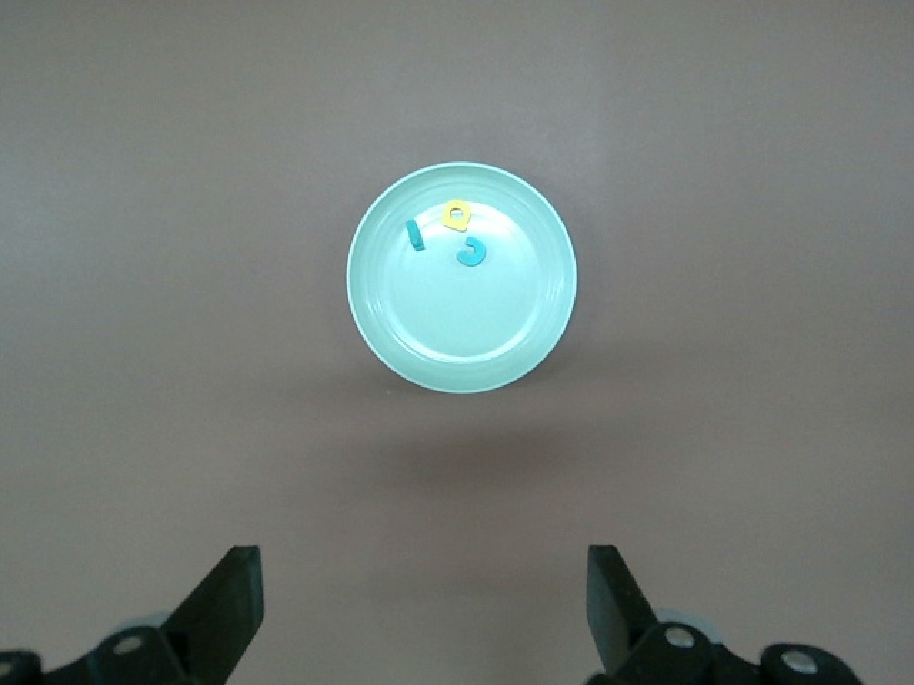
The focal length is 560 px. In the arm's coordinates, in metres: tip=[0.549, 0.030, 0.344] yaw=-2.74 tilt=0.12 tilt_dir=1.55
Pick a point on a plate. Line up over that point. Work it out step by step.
Plate: pixel (461, 271)
Going straight down, the gripper lands at: (469, 342)
Gap right in the image ≈ -0.006 m
Gap up in the image ≈ 0.063 m
Image right, in the arm's axes = (cos(yaw), sin(yaw)) = (cos(-2.74), sin(-2.74)) = (-0.920, -0.391)
Image up, in the arm's axes = (-sin(yaw), cos(yaw)) = (0.391, -0.920)
Move = gap right × image right + gap up × image up = -0.006 × (-0.920, -0.391) + 0.063 × (0.391, -0.920) = (0.030, -0.056) m
Target = tip + move = (0.549, 0.030) + (0.030, -0.056) = (0.579, -0.026) m
Length of the move = √(0.030² + (-0.056)²) = 0.064 m
Lined up before the move (within 0.02 m)? 0.064 ≥ 0.02, so no
